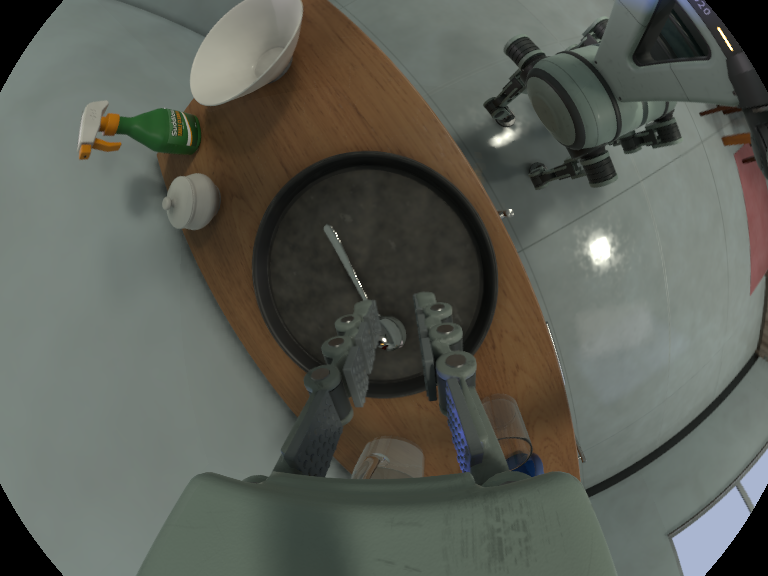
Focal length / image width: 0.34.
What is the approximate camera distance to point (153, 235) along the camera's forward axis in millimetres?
327

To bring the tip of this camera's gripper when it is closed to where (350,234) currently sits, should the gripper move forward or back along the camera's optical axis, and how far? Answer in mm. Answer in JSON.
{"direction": "forward", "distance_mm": 159}

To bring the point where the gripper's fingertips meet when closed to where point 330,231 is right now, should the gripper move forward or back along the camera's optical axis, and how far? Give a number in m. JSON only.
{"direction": "forward", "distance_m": 0.161}

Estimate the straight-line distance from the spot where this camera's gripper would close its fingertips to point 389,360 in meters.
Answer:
0.211

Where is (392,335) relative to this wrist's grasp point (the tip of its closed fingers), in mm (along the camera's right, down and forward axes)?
(4, 39, 181)

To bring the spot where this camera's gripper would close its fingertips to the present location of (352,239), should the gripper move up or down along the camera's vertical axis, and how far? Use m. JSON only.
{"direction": "up", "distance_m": 0.081}

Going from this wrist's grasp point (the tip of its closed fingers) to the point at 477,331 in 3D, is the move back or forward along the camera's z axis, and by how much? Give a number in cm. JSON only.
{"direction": "forward", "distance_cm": 14.7}

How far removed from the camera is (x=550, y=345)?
292 mm

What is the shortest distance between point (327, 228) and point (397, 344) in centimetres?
16.9

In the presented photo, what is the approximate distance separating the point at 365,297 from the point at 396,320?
4.8 centimetres

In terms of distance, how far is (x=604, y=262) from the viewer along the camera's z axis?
3.012ft

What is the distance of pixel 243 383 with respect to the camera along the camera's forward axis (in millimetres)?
387

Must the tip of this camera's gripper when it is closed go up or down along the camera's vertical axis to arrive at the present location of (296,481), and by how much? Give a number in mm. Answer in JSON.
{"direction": "down", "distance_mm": 19}

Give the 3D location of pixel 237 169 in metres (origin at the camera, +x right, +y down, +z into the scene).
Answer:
(-0.220, -0.178, 0.320)

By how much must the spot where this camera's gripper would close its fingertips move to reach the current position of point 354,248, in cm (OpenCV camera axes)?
(-4.3, -7.0, 16.3)

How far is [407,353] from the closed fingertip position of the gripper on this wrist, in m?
0.200

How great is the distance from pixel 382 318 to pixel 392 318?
1.3 cm

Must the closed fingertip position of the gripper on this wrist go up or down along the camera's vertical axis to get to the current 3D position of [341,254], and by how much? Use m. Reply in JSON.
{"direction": "up", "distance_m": 0.063}

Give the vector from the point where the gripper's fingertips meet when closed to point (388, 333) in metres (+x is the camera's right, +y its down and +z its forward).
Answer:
(-0.001, 0.036, 0.182)

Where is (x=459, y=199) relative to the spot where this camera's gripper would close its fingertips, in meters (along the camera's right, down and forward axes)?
(0.072, -0.114, 0.105)
